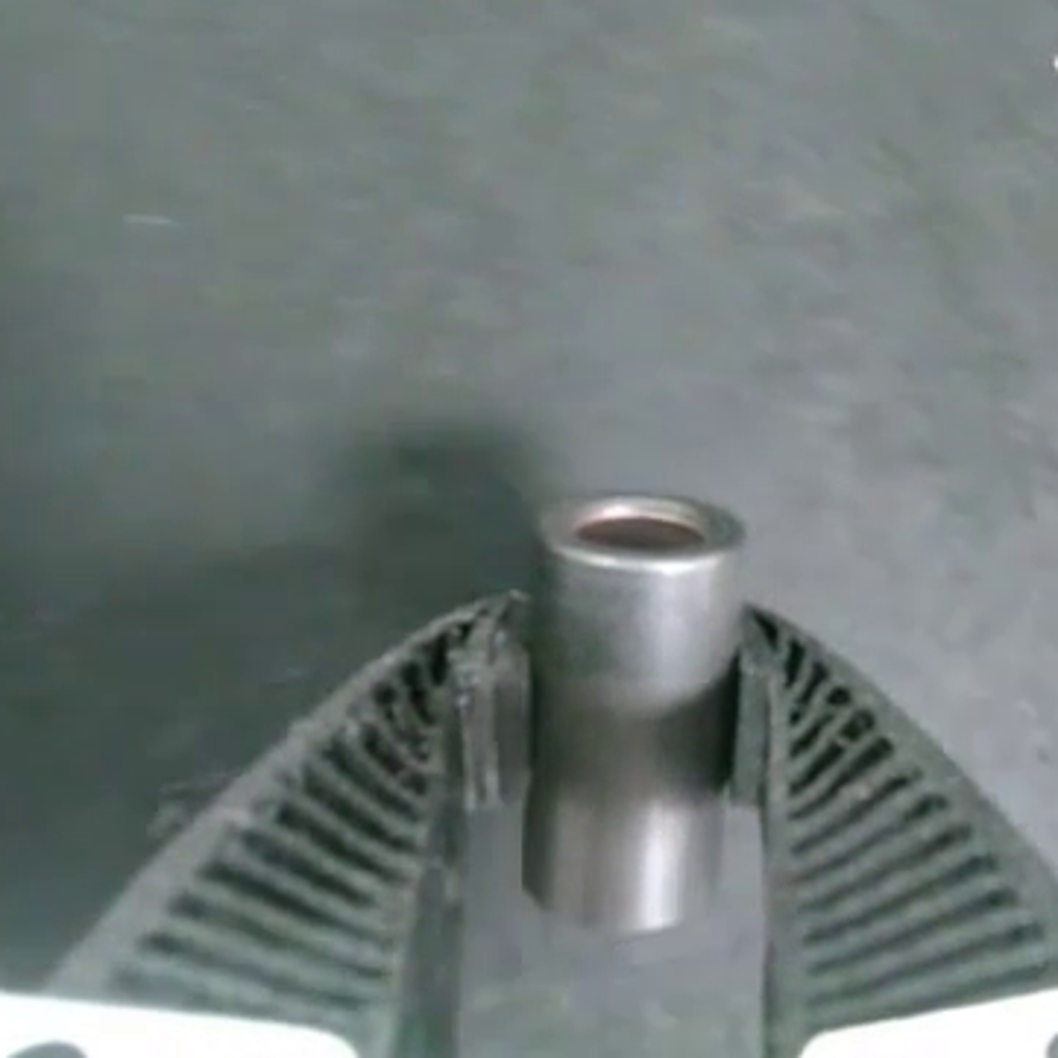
(1) Give your best guess for how wide the held sleeve seen at (637, 728) is. Round it.
Solution: 2 cm
(2) Find the depth of the held sleeve seen at (637, 728). Round it.
Solution: 12 cm
(3) How long is it, the held sleeve seen at (637, 728)? Round it.
Solution: 4 cm
